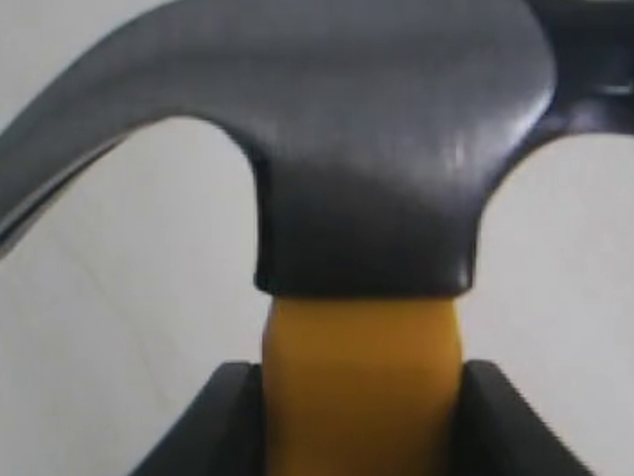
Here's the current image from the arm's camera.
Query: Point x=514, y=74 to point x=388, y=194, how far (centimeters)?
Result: 1.8 cm.
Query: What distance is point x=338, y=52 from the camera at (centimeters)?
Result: 8.6 cm.
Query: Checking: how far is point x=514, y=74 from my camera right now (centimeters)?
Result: 8.6 cm.
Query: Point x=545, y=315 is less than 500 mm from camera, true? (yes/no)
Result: Yes.
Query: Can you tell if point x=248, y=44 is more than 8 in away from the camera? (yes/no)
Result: No.
